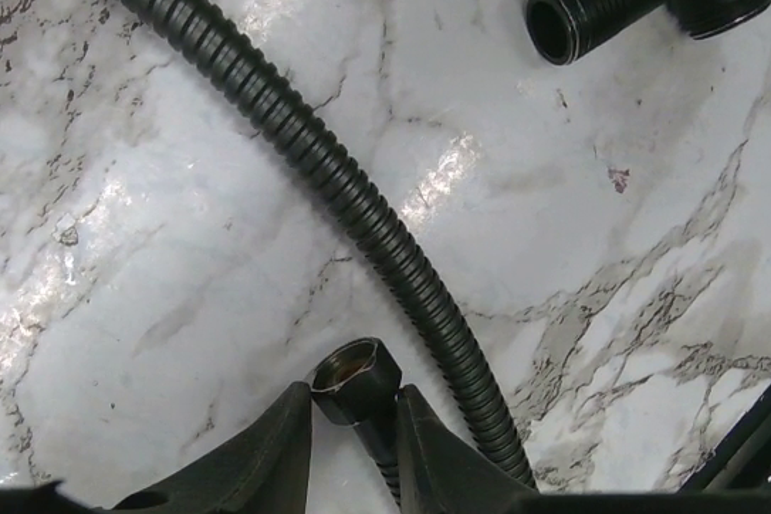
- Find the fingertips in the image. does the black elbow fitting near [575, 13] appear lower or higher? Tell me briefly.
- The black elbow fitting near [575, 13] is higher in the image.
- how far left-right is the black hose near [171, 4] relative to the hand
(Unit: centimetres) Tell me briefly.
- 4cm to the left, more or less.
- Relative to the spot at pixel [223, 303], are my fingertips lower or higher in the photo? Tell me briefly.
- The fingertips are lower in the photo.
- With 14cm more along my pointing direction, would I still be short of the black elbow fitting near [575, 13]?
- No.
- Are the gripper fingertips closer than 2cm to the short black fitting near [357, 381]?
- Yes.
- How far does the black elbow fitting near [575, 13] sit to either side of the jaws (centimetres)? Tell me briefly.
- 6cm to the right to line up with the black elbow fitting near [575, 13].
